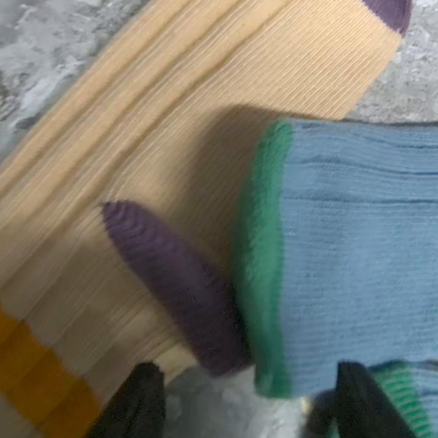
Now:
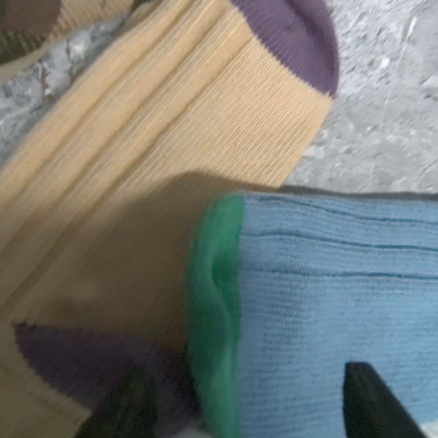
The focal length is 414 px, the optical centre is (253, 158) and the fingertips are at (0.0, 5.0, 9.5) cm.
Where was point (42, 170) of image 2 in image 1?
[127, 67]
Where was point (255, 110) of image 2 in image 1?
[326, 37]
